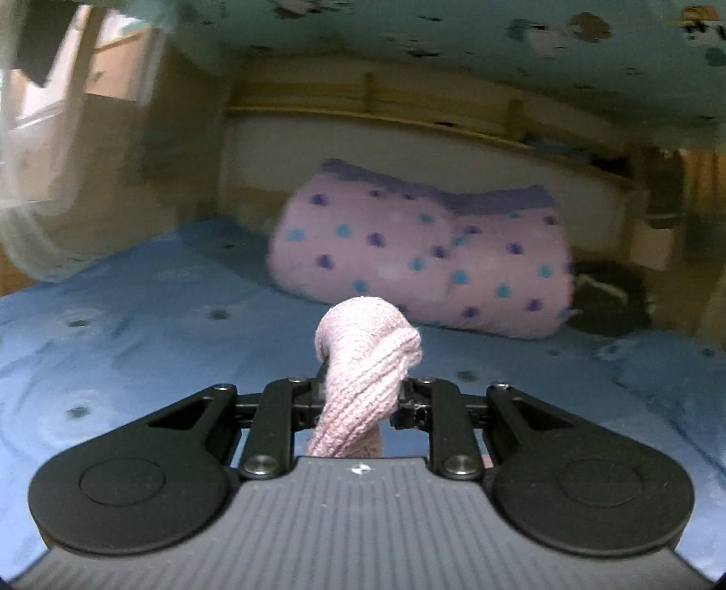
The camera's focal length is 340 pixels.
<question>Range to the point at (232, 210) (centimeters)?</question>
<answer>Estimated at 156.3 centimeters.</answer>
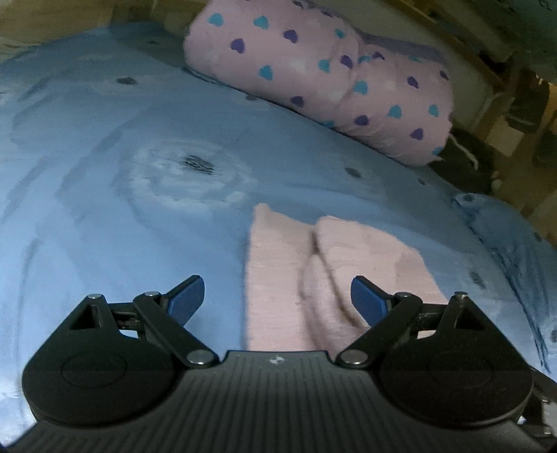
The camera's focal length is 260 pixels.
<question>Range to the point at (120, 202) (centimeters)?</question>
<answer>Estimated at 25.8 centimeters.</answer>
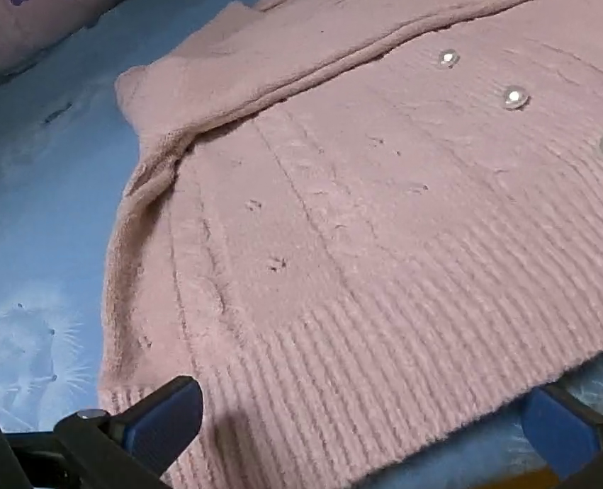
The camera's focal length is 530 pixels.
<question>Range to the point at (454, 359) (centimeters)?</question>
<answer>Estimated at 15.7 centimeters.</answer>
